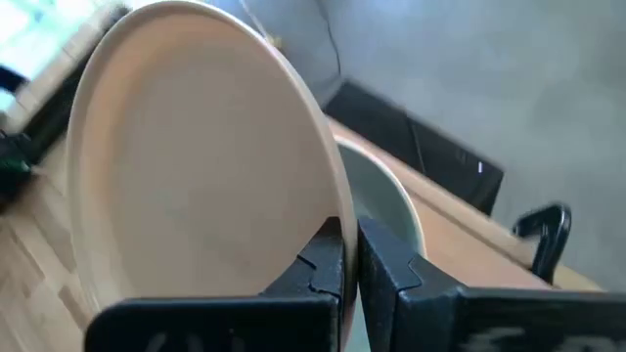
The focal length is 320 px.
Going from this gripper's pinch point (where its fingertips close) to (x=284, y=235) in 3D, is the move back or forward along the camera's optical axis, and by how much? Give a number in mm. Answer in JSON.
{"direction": "forward", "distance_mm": 19}

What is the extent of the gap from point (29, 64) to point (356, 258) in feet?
2.870

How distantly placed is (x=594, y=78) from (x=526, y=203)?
56.0cm

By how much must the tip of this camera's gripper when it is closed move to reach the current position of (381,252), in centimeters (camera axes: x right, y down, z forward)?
(0.5, 0.0, -3.3)

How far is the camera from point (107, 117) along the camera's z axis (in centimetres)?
17.2

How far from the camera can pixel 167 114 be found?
155mm

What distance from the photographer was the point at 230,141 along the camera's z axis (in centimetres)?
13.7

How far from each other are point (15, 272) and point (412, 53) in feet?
4.801

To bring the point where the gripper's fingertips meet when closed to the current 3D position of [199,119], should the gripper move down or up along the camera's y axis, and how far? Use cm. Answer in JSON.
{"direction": "up", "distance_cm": 4.5}

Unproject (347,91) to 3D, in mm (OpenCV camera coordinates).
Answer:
(78, -229, 843)

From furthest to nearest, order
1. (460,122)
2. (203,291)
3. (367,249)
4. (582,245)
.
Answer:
(460,122)
(582,245)
(203,291)
(367,249)

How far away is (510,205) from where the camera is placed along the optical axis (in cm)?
114.1

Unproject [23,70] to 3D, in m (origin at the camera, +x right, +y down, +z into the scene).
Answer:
(-0.610, -0.220, 0.650)

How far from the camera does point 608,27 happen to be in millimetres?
1230

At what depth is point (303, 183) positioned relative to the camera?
11.8cm

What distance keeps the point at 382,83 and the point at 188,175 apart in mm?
1361

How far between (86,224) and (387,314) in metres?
0.187

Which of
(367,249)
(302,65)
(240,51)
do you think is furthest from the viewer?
(302,65)

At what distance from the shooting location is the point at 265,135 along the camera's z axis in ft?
0.413

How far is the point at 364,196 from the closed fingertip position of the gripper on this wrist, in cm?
12.1

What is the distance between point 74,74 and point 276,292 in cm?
72.1

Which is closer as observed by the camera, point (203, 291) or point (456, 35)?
point (203, 291)

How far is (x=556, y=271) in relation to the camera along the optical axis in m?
0.295

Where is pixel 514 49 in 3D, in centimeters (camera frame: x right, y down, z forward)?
(81.3, -53.0, 129.9)

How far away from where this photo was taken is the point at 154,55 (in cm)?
15.0

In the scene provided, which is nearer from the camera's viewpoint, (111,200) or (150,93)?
(150,93)

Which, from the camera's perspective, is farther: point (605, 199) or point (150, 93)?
point (605, 199)
